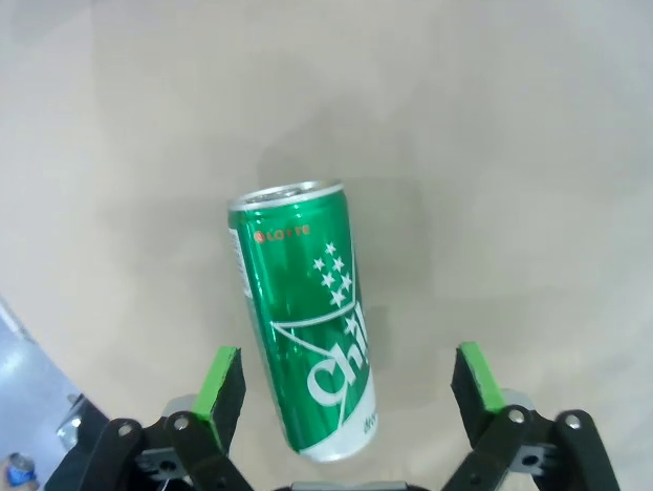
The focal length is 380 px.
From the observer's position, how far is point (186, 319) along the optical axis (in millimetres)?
205

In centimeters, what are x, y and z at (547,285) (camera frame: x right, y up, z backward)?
(12.5, -2.2, -18.9)

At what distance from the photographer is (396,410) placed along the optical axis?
0.707 ft

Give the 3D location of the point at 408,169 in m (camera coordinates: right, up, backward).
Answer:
(0.039, 0.036, -0.177)

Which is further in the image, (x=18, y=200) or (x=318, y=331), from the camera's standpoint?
(x=18, y=200)

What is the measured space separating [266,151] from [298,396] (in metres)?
0.114

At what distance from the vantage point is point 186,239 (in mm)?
192

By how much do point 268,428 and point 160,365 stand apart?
8.0cm

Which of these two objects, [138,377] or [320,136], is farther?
[138,377]

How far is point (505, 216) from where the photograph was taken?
0.590ft

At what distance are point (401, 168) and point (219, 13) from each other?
120 millimetres

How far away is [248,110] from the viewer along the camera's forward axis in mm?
173

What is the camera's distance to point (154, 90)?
171 millimetres

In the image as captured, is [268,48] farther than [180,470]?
Yes

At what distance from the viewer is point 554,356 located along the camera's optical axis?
0.659 feet

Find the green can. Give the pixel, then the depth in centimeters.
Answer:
[302,310], 14.9 centimeters

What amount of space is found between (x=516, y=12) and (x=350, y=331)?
0.178 meters

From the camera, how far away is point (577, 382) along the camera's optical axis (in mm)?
206
